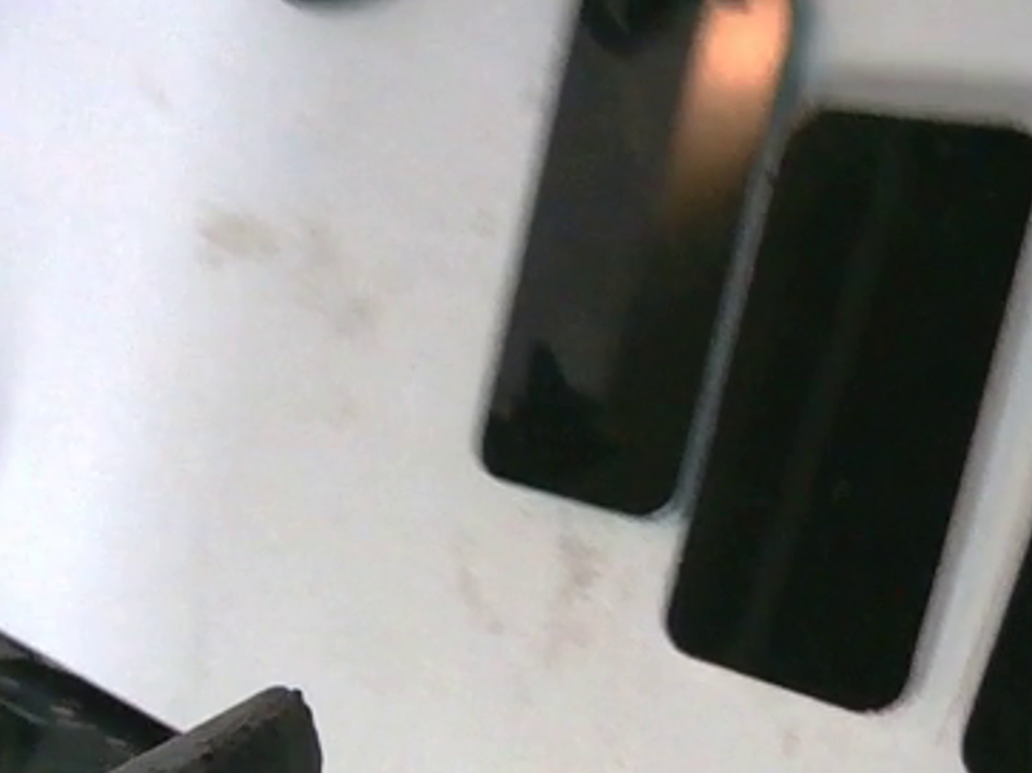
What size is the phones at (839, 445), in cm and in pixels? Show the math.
Actual span ~ 14.4 cm
Opposite edges: (779, 682), (923, 118)
Apparent span = sqrt((923 - 779)**2 + (682 - 118)**2) = 582 px
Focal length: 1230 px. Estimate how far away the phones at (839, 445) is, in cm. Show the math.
Depth = focal length * actual span / apparent span = 1230 * 14.4 / 582 = 30.4 cm
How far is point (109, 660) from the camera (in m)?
0.43
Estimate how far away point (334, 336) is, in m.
0.39
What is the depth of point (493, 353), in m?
0.36
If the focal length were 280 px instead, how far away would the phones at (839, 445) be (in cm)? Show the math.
Depth = focal length * actual span / apparent span = 280 * 14.4 / 582 = 6.9 cm
